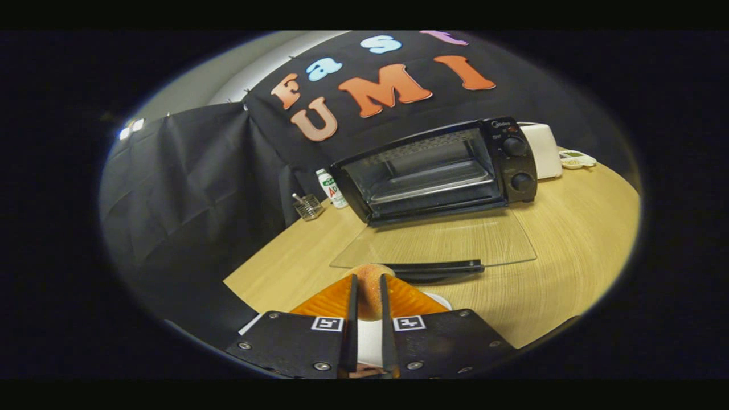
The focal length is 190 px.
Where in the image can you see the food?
(371, 290)

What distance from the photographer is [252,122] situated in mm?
992

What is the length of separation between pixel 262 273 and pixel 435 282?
472mm

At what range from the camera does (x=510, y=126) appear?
0.189 m

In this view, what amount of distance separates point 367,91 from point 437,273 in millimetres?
887

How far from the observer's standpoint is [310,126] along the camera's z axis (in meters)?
0.942

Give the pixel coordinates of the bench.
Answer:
(569, 250)

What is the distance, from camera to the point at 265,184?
1.074 meters

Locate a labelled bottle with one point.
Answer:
(331, 188)

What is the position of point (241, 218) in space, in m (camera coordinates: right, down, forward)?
(-0.739, 0.041, 0.889)

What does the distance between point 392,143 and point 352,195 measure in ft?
0.512

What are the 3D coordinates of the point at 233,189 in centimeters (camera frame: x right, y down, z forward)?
(-79.0, -15.2, 86.6)

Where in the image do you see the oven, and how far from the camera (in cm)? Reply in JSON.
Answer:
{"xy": [438, 171], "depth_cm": 43.1}

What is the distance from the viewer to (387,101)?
0.698 m

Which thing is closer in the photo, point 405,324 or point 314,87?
point 405,324

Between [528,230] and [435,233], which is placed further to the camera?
[435,233]

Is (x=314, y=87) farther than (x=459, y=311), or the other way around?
(x=314, y=87)

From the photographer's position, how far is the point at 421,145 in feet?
0.953

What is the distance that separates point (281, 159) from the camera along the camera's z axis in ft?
3.845

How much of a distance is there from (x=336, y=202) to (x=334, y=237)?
26.5 centimetres

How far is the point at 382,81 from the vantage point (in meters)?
0.634
